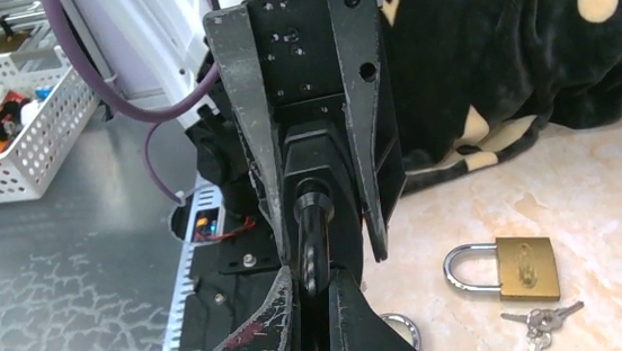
Of pixel 433,53 and pixel 320,280, the camera is closer to pixel 320,280.
A string stretched from pixel 162,316 to pixel 352,296 would measure 42.0 cm.
The camera's distance to pixel 214,257 is greater than its distance to pixel 545,293 by 12.4 cm.
Depth comparison of pixel 352,296 and pixel 518,278: the farther is pixel 518,278.
In the real scene, pixel 320,280 and pixel 518,278 are separated by 35.6 cm, point to point.
Pixel 162,316 sits 48.7 cm from the camera.
